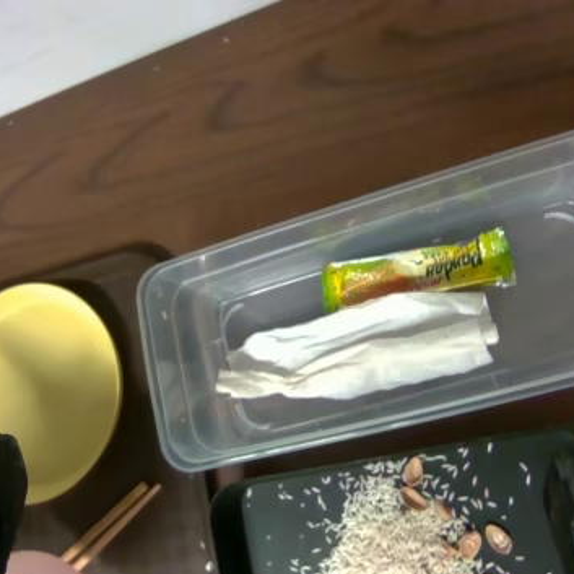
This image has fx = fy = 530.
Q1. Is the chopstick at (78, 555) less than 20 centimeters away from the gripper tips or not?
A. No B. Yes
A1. A

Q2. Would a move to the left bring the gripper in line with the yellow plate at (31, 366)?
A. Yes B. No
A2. A

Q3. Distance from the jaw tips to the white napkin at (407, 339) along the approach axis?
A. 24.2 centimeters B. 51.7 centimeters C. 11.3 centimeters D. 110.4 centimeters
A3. A

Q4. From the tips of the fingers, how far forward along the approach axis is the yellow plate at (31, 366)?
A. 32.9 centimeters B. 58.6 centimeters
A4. A

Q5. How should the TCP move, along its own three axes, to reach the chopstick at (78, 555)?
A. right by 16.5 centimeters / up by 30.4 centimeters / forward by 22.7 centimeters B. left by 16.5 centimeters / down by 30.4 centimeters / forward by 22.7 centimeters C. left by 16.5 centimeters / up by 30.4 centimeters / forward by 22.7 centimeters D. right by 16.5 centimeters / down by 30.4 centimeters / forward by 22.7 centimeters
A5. B

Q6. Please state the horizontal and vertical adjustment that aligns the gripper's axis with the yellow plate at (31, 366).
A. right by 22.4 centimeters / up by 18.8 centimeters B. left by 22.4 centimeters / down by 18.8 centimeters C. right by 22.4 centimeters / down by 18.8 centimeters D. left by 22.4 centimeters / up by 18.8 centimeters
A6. B

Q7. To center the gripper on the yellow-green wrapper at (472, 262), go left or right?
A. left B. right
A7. B

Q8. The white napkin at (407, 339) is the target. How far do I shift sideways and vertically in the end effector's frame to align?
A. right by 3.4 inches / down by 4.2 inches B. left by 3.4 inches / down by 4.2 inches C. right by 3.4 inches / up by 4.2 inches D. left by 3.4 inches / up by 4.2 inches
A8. A

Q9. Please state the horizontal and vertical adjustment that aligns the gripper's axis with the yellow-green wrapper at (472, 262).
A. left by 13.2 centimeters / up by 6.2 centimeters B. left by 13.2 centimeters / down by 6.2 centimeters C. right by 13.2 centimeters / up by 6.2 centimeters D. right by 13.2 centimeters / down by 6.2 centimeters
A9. D

